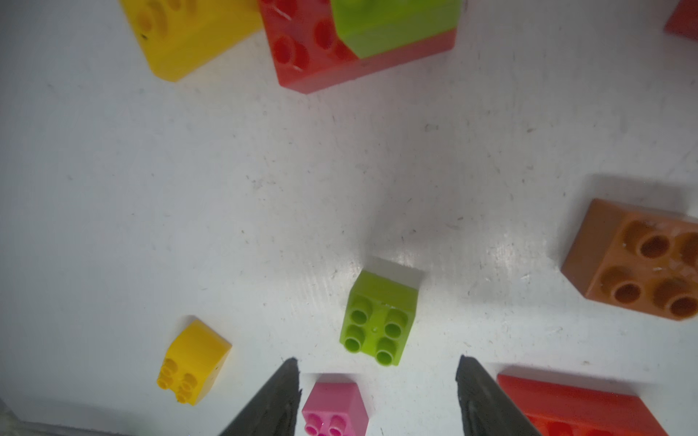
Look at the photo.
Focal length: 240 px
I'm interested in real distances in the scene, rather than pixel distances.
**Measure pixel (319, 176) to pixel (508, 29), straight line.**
8.9 cm.

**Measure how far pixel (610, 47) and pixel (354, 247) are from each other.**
11.7 cm.

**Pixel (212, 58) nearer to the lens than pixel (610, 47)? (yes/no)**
No.

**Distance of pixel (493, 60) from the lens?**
8.8 cm.

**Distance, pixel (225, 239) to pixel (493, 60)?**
15.4 cm.

